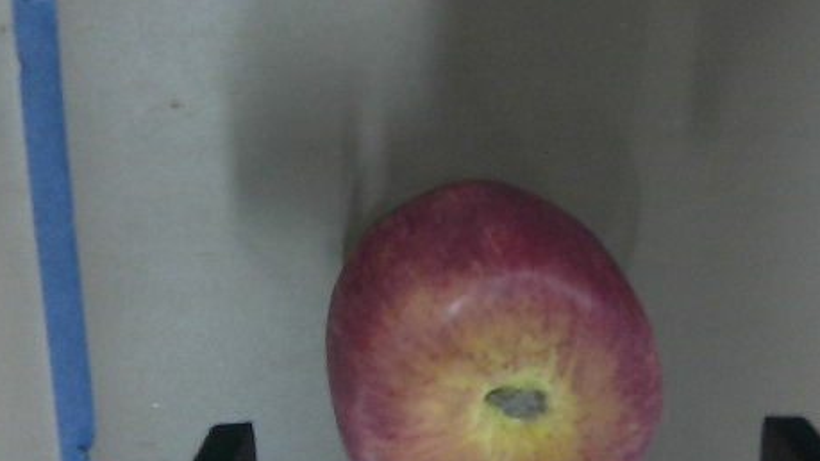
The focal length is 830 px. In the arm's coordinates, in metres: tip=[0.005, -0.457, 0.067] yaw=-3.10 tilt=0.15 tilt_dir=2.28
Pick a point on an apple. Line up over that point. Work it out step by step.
Apple: pixel (492, 361)
Going straight down, the gripper lands at: (497, 419)
Error right in the picture ≈ 0.000 m
Error up in the picture ≈ 0.013 m
Picture right, in the arm's axes = (cos(yaw), sin(yaw)) = (cos(-3.10), sin(-3.10)) = (-0.999, -0.042)
Picture up, in the arm's axes = (-sin(yaw), cos(yaw)) = (0.042, -0.999)
Move = error right · picture right + error up · picture up = 0.000 · (-0.999, -0.042) + 0.013 · (0.042, -0.999) = (0.001, -0.013) m
Goal = tip + move = (0.005, -0.457) + (0.001, -0.013) = (0.006, -0.470) m
Length of the move = √(0.001² + (-0.013)²) = 0.013 m
Lined up to begin with (within 0.02 m)? 0.013 < 0.02, so yes
